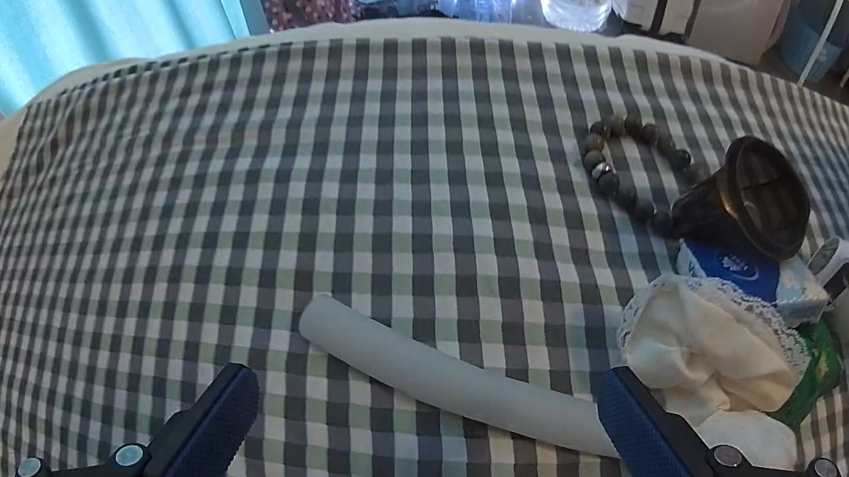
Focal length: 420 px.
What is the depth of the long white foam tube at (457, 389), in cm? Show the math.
Physical span ≈ 2.0 cm
Edge pixels: (449, 411), (468, 364)
Apparent span = sqrt((468 - 449)^2 + (411 - 364)^2) = 51 px
Distance = focal length * physical span / apparent span = 420 * 2.0 / 51 = 16.5 cm
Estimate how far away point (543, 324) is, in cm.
16.9
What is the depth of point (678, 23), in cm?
117.7
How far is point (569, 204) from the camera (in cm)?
19.7
